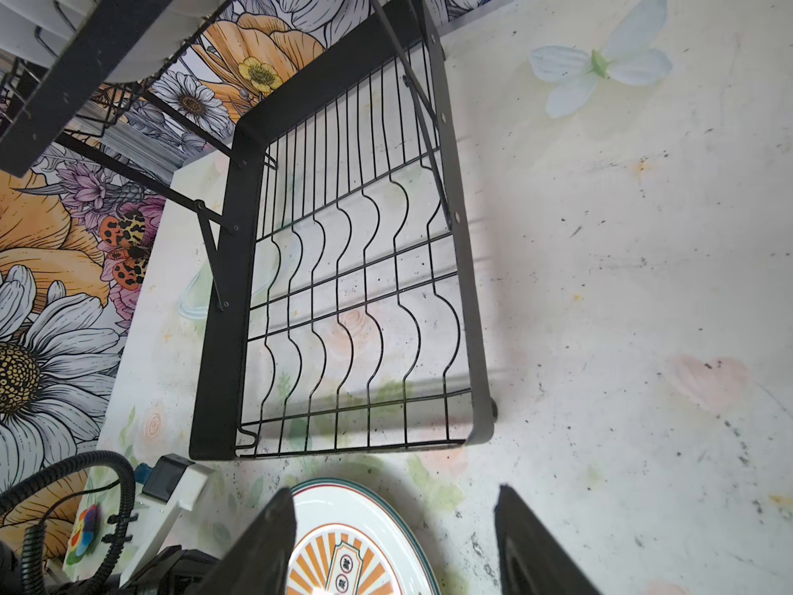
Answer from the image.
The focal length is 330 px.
<question>Quick check: is the hand left or right of the white plate at [359, 554] in the frame?</question>
<answer>right</answer>
<question>The dish rack at [345, 358]: move left or right to align with the gripper?</question>
<answer>right</answer>
<question>in the photo, does the dish rack at [345, 358] have to go down or up to get to the white plate at [359, 554]?</question>
<answer>down</answer>
